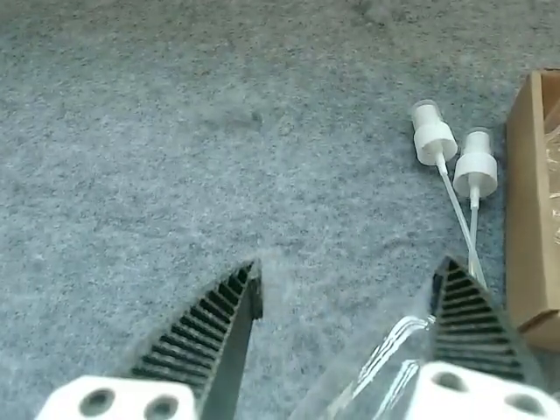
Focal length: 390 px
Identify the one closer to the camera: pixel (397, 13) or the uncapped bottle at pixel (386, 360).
The uncapped bottle at pixel (386, 360), it seems.
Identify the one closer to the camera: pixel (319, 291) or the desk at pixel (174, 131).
Pixel (319, 291), it seems.
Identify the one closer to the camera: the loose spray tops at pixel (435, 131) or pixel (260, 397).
Pixel (260, 397), it seems.
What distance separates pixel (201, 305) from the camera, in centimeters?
Estimated at 11 centimeters.
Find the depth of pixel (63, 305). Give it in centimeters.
Roughly 21 centimeters from the viewpoint.
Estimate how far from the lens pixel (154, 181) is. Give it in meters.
I'd say 0.25 meters.
